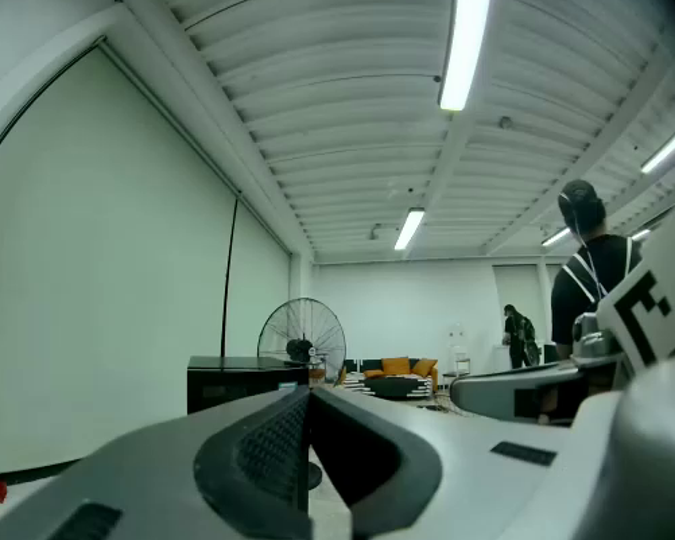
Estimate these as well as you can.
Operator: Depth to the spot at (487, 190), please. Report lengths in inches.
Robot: 97.5 in.
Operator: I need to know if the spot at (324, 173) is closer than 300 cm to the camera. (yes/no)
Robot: Yes.
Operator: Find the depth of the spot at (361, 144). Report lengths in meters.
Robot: 1.922 m.
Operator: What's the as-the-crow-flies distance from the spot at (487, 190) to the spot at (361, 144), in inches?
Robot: 74.4 in.
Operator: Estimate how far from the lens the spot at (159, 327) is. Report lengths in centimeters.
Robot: 91.3 cm.
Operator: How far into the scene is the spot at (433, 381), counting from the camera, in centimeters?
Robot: 294.9 cm.
